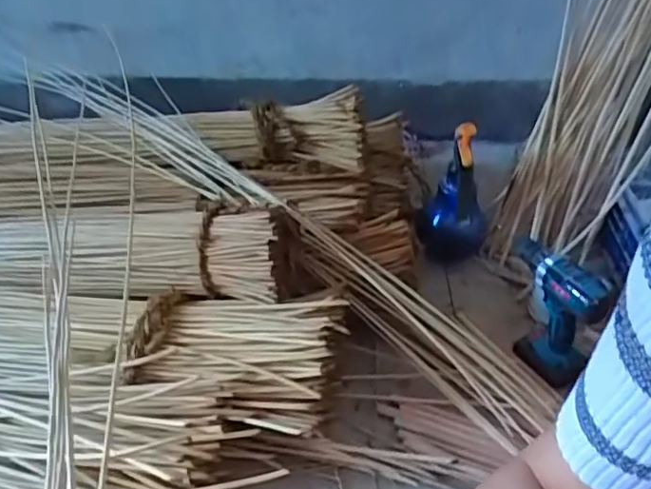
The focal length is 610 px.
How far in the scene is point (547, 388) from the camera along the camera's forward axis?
36.85 inches

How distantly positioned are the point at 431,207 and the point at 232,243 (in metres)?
0.531

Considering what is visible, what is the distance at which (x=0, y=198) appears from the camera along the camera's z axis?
3.755 feet

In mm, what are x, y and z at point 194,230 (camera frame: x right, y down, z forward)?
(-202, -21, 940)

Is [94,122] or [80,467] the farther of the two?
[94,122]

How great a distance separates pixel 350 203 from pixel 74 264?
476mm

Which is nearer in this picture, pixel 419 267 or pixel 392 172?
pixel 419 267

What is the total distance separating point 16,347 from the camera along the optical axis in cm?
91.8

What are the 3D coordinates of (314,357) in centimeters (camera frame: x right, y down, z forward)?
(-1.6, 15.5, 83.3)

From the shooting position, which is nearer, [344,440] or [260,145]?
[344,440]

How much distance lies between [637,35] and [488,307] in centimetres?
58.9

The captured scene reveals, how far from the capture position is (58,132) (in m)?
1.169

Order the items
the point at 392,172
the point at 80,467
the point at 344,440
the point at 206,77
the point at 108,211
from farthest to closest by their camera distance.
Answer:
the point at 206,77 > the point at 392,172 > the point at 108,211 > the point at 344,440 > the point at 80,467

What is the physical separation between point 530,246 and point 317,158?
427 mm

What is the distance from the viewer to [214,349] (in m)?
0.873

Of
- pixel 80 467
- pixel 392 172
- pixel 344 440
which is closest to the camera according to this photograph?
pixel 80 467

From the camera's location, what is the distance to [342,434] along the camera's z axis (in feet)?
3.049

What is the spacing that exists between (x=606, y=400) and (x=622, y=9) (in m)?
1.047

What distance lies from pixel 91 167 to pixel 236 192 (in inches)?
11.25

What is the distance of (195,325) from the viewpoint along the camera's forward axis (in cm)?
89.9

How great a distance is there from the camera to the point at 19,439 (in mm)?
792

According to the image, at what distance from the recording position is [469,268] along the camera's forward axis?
4.055ft

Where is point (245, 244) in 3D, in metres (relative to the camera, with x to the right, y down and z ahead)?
(-0.117, 0.000, 0.897)
